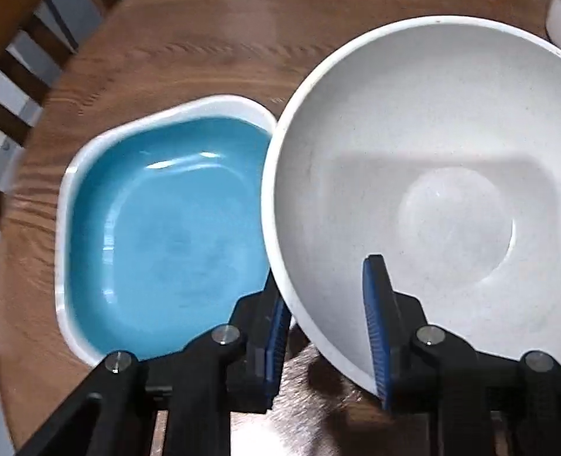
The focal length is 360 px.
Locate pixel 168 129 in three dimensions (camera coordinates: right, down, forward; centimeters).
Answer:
(-6.7, -5.6, 19.9)

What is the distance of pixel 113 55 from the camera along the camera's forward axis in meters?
0.293

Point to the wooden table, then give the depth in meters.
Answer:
[244, 16], 0.279 meters

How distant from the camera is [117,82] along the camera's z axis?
27.4 centimetres

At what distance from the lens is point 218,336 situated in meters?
0.084

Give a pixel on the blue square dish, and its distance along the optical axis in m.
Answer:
[168, 227], 0.197 m

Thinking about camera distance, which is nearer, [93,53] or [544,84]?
[544,84]

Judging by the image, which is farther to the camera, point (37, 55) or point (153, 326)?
point (37, 55)

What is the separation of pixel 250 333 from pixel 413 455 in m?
0.126

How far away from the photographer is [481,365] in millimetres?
70

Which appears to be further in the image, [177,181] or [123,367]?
[177,181]

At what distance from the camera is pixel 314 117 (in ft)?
0.417

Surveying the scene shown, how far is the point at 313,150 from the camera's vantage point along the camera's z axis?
132 mm

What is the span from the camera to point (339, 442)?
15.3 cm

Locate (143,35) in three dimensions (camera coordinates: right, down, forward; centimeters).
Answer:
(-14.1, -17.9, 29.6)

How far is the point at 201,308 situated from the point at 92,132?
0.178 m

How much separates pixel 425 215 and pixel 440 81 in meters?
0.059

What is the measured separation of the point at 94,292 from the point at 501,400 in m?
0.195

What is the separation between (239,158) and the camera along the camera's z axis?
0.648ft
